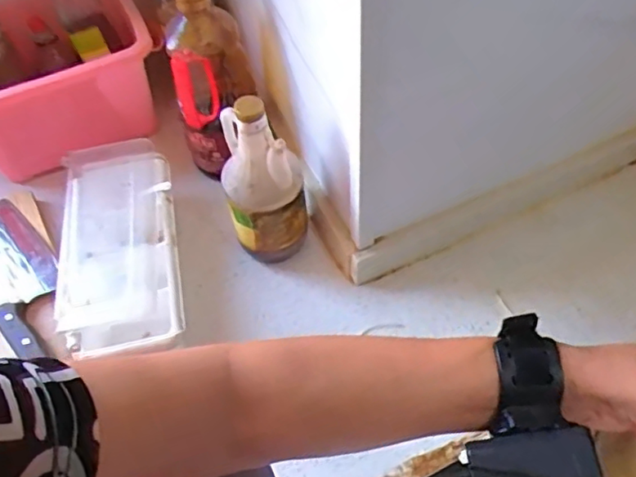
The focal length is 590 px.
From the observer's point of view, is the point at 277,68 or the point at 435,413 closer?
the point at 435,413

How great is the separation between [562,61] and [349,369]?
1.206 feet

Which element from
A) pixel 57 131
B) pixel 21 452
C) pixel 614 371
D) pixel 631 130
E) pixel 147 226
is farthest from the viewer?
pixel 57 131

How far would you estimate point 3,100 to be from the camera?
0.654 m

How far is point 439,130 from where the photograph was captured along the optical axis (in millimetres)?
561

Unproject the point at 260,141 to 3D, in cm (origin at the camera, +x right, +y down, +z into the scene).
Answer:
(-5.5, -9.3, 56.8)

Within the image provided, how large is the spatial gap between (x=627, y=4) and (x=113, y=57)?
530 millimetres

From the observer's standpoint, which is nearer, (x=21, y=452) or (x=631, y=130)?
(x=21, y=452)

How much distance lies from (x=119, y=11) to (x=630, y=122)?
2.062 ft

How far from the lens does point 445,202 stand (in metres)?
0.652

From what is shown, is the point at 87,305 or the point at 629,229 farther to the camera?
the point at 629,229

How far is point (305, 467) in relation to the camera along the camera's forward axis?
22.51 inches

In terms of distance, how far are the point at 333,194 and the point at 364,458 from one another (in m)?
0.281

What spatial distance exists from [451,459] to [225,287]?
0.310m

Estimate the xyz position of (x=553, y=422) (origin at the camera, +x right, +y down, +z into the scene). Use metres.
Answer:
(0.138, 0.108, 0.348)

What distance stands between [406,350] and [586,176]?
1.603ft

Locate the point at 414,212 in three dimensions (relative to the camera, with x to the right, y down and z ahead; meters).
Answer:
(0.105, -0.028, 0.646)

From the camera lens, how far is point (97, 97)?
0.737 m

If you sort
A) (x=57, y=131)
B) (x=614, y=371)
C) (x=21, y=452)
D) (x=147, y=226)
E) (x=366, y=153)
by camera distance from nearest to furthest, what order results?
(x=21, y=452)
(x=614, y=371)
(x=366, y=153)
(x=147, y=226)
(x=57, y=131)

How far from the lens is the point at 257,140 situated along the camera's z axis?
1.855ft

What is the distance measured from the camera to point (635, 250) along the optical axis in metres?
0.669

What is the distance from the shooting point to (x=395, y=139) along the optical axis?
0.555m

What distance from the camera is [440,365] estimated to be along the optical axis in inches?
13.90
